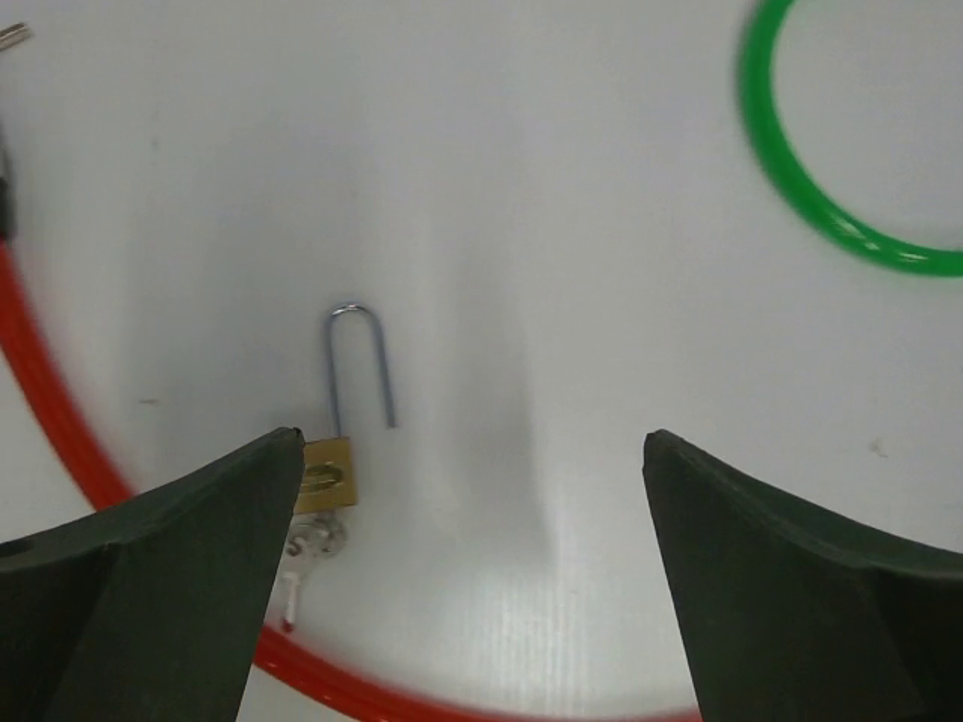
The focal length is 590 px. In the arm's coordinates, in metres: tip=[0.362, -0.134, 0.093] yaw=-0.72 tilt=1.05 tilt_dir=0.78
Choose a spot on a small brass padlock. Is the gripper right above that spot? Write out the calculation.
Small brass padlock: pixel (328, 488)
Where the gripper would land: (448, 451)
Gap right in the image: about -0.044 m
Gap up in the image: about -0.013 m
Image right, in the arm's axes = (cos(yaw), sin(yaw)) = (cos(-0.72), sin(-0.72)) = (0.752, -0.659)
Image up, in the arm's axes = (-sin(yaw), cos(yaw)) = (0.659, 0.752)
Move = gap right * image right + gap up * image up = -0.044 * (0.752, -0.659) + (-0.013) * (0.659, 0.752) = (-0.042, 0.019) m
Target = tip + move = (0.362, -0.134) + (-0.042, 0.019) = (0.320, -0.115) m
Length of the move = sqrt((-0.042)^2 + 0.019^2) = 0.046 m
Lined up (within 0.02 m)? 0.046 >= 0.02, so no
